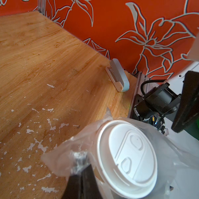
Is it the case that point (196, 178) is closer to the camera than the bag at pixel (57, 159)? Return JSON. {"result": false}
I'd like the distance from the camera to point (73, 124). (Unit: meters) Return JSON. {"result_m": 0.333}
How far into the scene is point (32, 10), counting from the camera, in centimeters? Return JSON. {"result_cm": 58.8}
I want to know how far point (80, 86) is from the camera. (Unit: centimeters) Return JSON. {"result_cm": 43.5}
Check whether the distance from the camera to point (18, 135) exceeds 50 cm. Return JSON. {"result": false}
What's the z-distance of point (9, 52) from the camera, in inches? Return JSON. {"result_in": 14.2}
